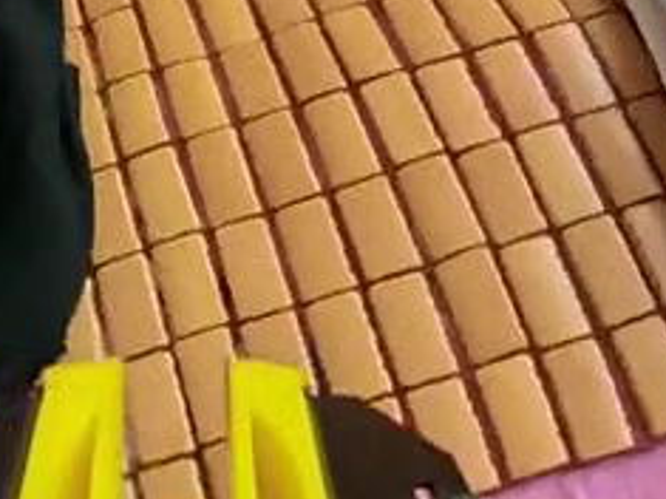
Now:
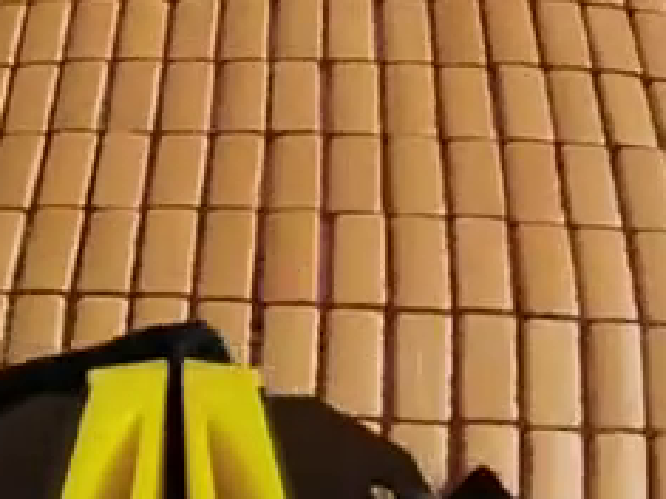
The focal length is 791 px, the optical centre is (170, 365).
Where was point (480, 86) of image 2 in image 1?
out of view
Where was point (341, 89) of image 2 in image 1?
out of view
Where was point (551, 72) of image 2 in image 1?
out of view
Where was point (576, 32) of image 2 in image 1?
out of view
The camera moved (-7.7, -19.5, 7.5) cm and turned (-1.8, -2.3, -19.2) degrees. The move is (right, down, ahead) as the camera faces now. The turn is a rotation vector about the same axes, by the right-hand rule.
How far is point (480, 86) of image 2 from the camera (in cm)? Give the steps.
In image 1: out of view, so can't triangulate
Depth ≈ 32.4 cm
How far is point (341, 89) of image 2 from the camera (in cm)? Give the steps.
In image 1: out of view, so can't triangulate
Depth ≈ 33.7 cm
